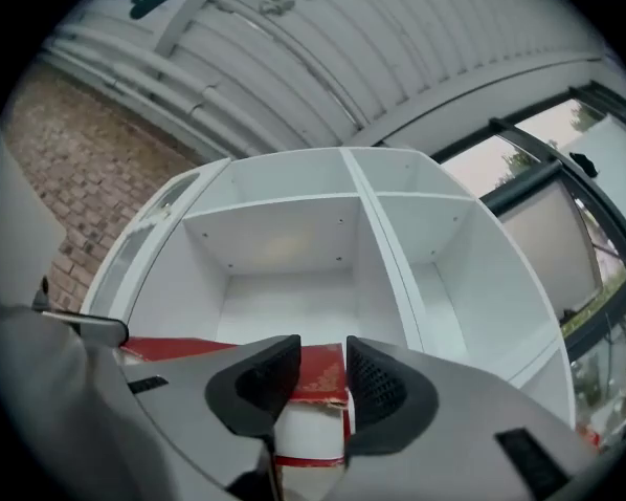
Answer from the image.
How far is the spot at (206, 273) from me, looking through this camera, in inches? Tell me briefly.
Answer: Roughly 15.2 in from the viewpoint.
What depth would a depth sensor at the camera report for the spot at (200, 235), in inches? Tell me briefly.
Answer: Roughly 13.8 in from the viewpoint.
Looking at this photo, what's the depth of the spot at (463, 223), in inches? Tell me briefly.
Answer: Estimated at 12.0 in.
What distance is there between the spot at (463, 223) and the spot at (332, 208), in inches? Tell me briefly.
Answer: ~13.6 in
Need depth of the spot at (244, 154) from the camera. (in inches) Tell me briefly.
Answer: About 40.8 in.
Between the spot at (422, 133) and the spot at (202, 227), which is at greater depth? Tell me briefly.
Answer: The spot at (422, 133) is deeper.
